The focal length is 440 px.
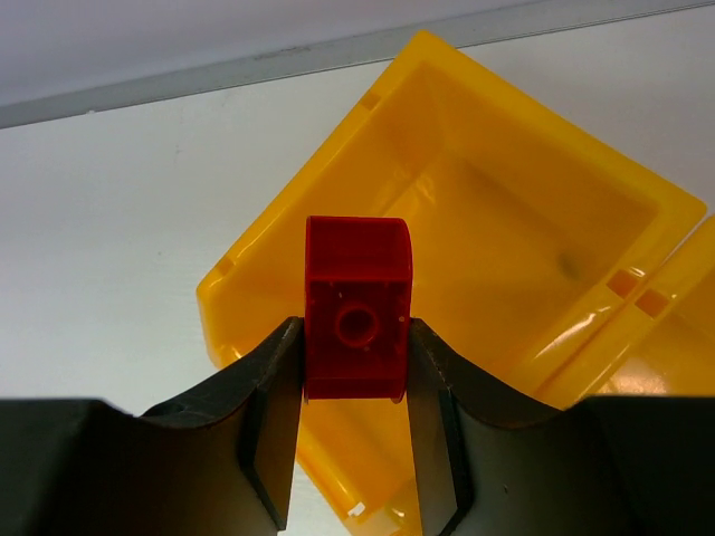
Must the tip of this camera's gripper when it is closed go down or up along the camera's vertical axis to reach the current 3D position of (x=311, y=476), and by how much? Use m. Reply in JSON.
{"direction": "down", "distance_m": 0.071}

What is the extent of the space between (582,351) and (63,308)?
0.32 m

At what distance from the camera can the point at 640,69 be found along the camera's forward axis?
21.8cm

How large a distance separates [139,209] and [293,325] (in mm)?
215

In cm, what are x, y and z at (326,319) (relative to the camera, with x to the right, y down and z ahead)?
(-0.8, 1.6, 13.0)

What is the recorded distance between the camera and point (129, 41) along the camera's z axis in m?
0.30

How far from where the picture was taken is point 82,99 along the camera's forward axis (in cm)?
35.4

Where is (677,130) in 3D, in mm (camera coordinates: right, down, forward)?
(154, -65, 207)

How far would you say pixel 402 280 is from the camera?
12.8 centimetres

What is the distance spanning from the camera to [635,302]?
132mm

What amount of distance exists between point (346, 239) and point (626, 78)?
18.5cm

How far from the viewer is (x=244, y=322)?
20.7 cm

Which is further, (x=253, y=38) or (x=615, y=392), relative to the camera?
(x=253, y=38)

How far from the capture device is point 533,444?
0.147 feet

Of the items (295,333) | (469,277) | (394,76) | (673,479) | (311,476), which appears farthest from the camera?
(469,277)

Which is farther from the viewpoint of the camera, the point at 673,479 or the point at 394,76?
the point at 394,76

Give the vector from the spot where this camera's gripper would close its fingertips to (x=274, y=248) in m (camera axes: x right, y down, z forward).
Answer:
(-0.033, -0.028, 0.034)

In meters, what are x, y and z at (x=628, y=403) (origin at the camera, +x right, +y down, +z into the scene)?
(0.021, 0.011, 0.033)

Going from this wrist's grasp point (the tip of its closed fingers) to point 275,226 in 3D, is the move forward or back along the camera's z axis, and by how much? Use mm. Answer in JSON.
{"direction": "forward", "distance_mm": 27}

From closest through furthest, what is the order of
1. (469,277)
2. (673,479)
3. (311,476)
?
(673,479) < (311,476) < (469,277)

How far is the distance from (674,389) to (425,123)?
0.519ft

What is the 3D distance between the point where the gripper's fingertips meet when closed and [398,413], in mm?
94

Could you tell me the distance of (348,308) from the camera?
4.99 inches

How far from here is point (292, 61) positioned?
297 mm

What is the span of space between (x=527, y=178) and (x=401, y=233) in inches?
3.29

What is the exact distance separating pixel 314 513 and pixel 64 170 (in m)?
0.30

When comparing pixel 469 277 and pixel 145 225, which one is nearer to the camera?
pixel 469 277
